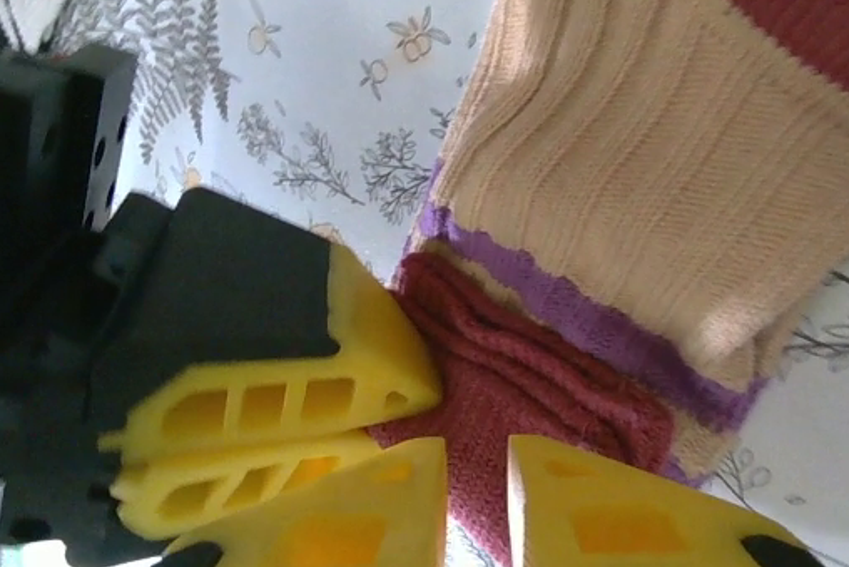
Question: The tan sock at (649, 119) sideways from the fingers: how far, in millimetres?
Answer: 31 mm to the right or so.

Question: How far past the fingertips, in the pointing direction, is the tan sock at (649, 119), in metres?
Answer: 0.043 m ahead.

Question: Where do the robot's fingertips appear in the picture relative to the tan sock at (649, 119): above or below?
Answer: In the picture, the robot's fingertips are below the tan sock at (649, 119).

